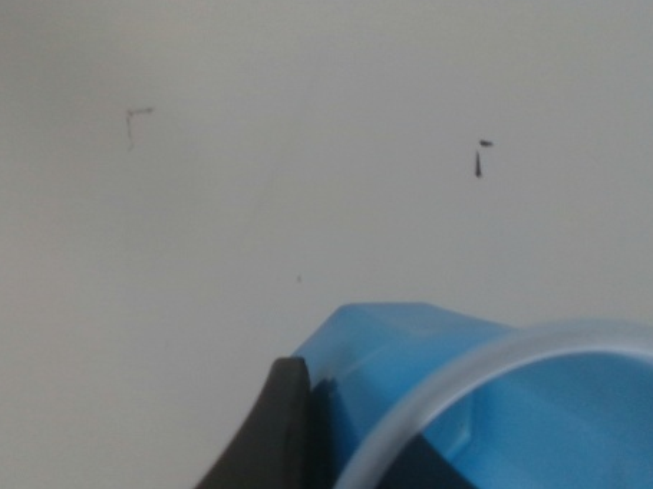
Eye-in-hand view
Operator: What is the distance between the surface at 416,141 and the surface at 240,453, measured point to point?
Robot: 159mm
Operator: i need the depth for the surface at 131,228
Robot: 209mm
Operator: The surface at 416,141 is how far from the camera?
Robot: 224mm
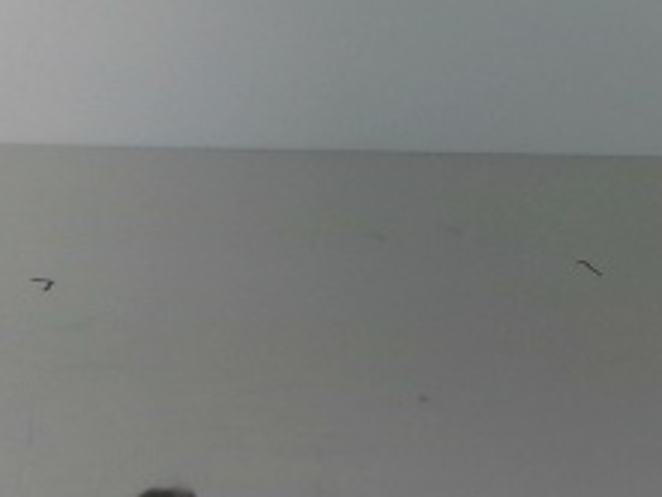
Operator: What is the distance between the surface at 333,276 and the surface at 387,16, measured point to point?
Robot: 144mm
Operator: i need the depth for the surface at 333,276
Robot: 559mm
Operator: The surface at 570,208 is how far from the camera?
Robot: 610mm
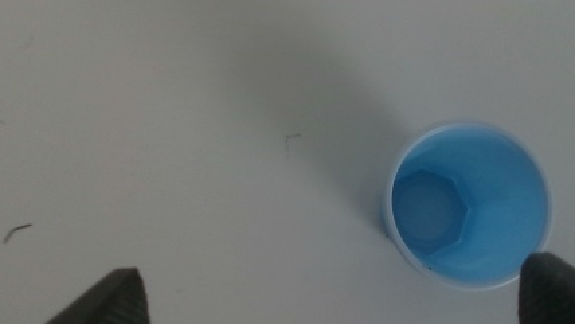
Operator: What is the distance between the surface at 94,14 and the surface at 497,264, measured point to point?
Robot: 252mm
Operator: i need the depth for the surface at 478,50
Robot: 347mm
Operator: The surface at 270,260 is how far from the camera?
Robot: 323mm
